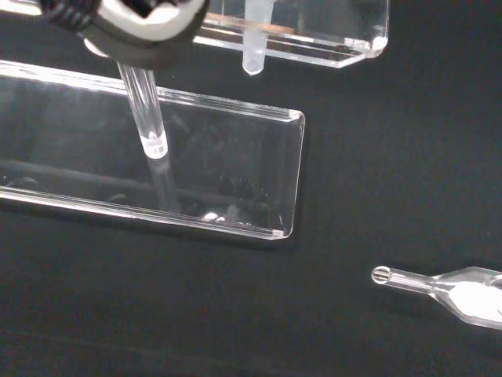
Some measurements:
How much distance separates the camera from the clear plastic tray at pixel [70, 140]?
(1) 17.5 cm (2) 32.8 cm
2
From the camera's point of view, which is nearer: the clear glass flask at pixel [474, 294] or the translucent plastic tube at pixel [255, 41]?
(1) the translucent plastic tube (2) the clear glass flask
1
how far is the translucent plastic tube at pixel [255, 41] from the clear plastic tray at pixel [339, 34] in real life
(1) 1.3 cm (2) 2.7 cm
2
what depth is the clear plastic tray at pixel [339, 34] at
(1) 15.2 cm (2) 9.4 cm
1
